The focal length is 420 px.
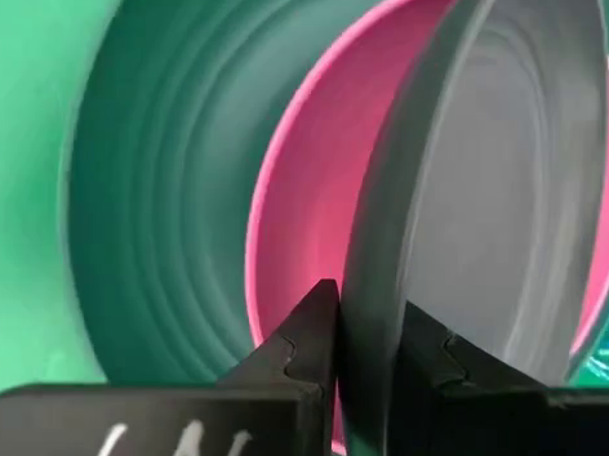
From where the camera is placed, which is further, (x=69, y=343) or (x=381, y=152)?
(x=69, y=343)

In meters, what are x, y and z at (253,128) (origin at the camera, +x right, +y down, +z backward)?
(-0.017, -0.034, -0.143)

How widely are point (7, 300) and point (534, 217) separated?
18.9 cm

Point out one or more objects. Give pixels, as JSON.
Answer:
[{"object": "bright pink plate", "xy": [299, 228]}]

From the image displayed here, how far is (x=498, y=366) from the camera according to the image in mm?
62

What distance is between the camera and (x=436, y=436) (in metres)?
0.06

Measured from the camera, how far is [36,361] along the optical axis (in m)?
0.14

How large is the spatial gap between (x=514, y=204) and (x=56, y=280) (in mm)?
162

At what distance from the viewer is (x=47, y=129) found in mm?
126

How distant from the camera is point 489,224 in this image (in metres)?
0.15

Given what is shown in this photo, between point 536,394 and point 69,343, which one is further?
point 69,343

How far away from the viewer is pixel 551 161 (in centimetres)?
16.2

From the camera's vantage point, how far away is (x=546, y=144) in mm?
159

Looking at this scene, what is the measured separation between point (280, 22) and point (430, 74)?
8.0cm

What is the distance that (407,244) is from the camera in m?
0.07

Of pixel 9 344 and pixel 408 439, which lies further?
pixel 9 344

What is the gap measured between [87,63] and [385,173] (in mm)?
101

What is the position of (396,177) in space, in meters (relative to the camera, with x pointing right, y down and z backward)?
(0.016, -0.009, -0.074)
